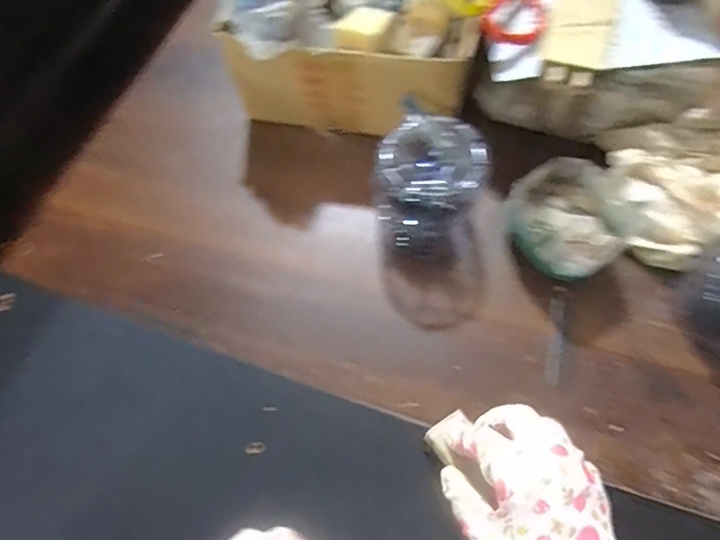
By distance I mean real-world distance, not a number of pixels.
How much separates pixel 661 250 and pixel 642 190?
0.193ft

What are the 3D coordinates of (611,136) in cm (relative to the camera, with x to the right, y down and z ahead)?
(26.3, -14.0, 49.1)

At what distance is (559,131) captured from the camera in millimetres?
506

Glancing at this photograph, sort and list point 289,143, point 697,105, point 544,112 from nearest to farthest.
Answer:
point 697,105 < point 544,112 < point 289,143

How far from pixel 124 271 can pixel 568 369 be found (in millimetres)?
444

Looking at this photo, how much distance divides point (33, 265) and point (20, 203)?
3.35 inches

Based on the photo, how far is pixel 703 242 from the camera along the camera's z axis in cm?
43.2

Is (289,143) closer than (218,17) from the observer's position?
No

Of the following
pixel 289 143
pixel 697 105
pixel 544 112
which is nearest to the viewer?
pixel 697 105

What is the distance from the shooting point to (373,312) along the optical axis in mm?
465

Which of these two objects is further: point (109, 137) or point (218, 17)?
point (109, 137)

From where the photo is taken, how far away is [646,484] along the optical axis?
39.0 centimetres

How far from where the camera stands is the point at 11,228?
50.5 cm

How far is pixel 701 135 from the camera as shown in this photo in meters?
0.439

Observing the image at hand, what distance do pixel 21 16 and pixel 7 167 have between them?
148 mm

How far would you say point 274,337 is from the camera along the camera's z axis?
0.460 m

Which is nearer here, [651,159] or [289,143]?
[651,159]

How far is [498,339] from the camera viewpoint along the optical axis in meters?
0.449

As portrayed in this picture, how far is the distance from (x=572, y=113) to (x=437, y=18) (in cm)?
17.0

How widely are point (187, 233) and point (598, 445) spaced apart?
454 mm

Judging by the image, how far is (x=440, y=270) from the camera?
47.6 centimetres

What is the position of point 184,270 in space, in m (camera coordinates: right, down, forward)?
(-0.187, 0.000, 0.504)

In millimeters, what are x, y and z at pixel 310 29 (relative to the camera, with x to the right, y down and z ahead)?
(-47, -227, 442)
